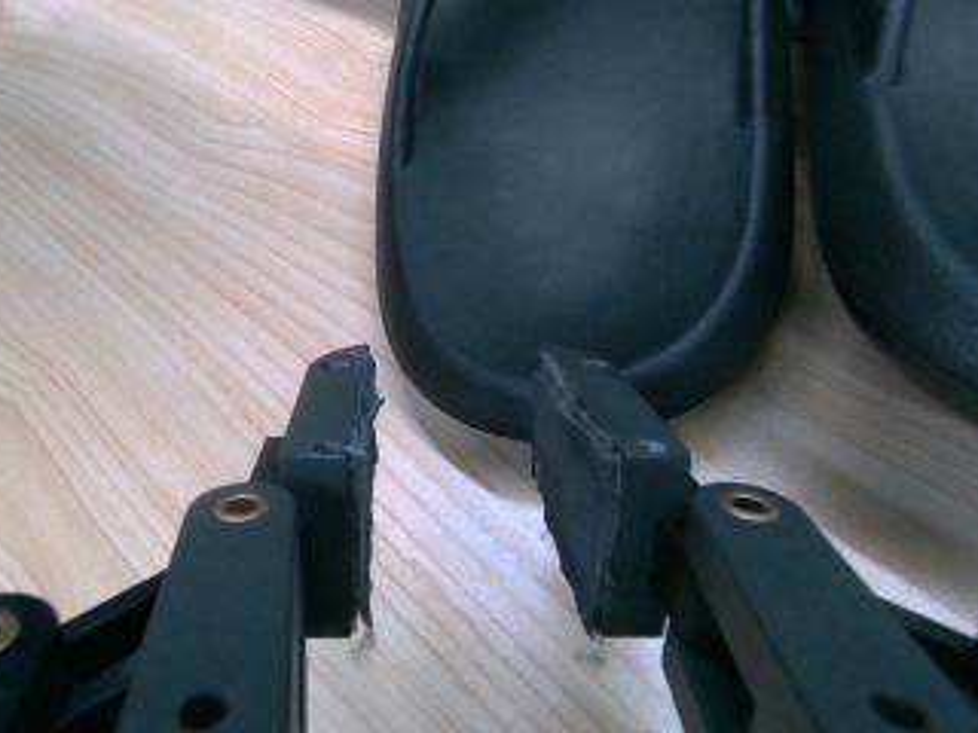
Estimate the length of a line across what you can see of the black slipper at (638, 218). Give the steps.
Actual span ~ 8.8 cm
Edges: (380, 218), (790, 218)
Span in pixels = 790 - 380 = 410 px
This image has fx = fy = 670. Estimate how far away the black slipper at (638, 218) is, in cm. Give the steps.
Depth = focal length * actual span / span in pixels = 670 * 8.8 / 410 = 14.4 cm
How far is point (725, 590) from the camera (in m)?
0.06
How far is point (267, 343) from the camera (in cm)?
18.3
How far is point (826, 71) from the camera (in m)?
0.13
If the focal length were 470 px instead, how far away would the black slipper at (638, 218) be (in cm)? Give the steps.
Depth = focal length * actual span / span in pixels = 470 * 8.8 / 410 = 10.1 cm
